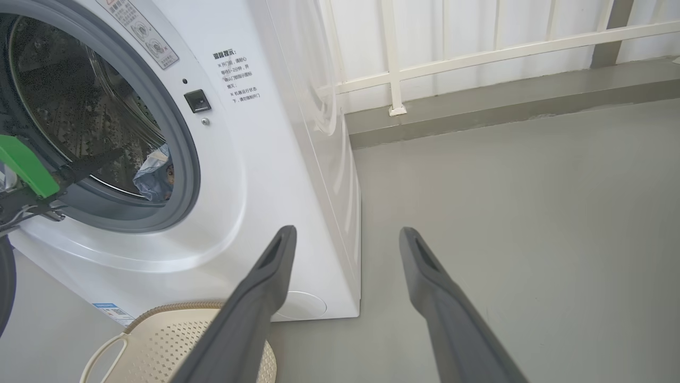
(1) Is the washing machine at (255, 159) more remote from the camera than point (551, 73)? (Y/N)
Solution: N
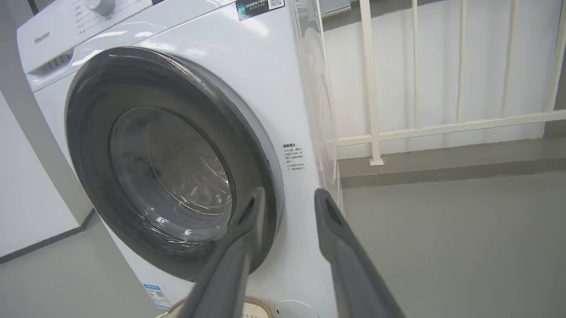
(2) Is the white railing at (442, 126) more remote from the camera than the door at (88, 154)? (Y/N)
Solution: Y
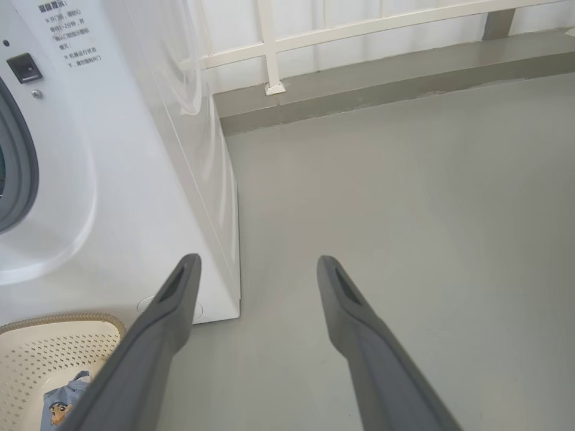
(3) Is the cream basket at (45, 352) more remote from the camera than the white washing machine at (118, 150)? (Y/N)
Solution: Y
